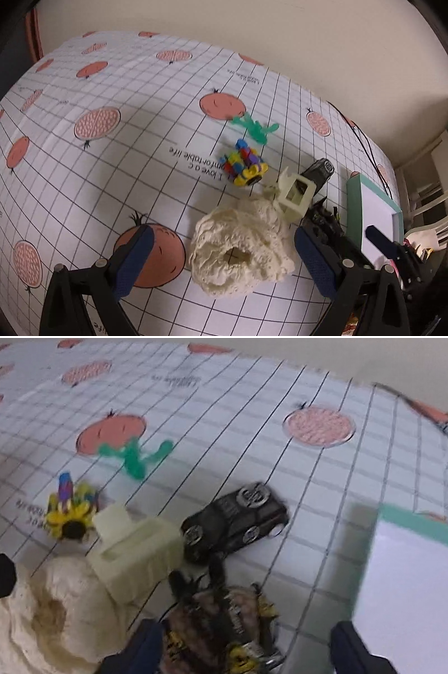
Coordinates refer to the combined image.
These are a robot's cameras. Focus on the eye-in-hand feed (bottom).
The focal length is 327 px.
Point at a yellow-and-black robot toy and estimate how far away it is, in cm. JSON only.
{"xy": [237, 643], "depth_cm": 14.6}
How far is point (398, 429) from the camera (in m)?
0.293
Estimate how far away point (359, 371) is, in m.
0.370
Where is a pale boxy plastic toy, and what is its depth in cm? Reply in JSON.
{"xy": [136, 558], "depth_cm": 17.0}
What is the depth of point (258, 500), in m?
0.196
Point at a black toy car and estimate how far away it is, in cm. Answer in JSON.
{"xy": [234, 518], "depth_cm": 19.0}
